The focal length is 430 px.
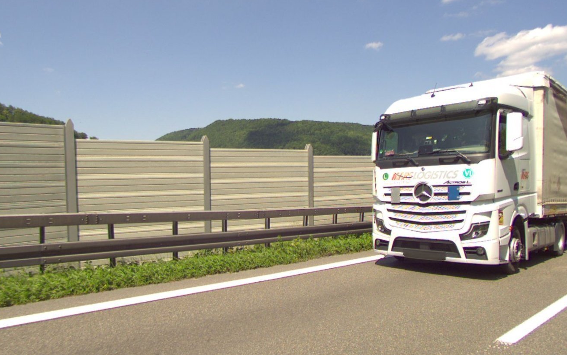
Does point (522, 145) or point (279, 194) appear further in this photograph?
point (279, 194)

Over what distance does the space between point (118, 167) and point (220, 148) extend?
3.25 metres

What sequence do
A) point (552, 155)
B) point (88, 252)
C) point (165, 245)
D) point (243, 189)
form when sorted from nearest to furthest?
point (88, 252), point (165, 245), point (552, 155), point (243, 189)

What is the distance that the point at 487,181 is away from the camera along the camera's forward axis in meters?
8.08

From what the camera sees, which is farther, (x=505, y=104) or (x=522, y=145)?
(x=522, y=145)

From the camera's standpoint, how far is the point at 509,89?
8.68 meters

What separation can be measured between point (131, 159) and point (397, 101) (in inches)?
286

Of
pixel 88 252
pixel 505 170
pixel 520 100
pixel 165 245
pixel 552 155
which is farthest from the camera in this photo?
pixel 552 155

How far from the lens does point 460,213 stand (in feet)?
27.4

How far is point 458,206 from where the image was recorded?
838cm

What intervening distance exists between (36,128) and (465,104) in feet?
32.5

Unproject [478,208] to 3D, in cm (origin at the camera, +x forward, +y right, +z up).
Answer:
(944, 401, -63)

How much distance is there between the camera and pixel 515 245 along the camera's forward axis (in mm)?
8710

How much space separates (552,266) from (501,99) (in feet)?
11.8

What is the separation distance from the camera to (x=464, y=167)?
27.4 feet

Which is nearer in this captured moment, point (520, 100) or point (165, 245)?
point (165, 245)

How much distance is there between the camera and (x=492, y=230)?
8.06m

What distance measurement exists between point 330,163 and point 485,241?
832 cm

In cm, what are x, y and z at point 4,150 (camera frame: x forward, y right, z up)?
(990, -688, 66)

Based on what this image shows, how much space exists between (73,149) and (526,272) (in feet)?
35.5

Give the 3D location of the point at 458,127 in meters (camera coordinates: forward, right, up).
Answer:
(10.53, 3.99, 1.09)

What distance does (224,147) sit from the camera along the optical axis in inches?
537

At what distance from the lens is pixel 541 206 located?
978 centimetres
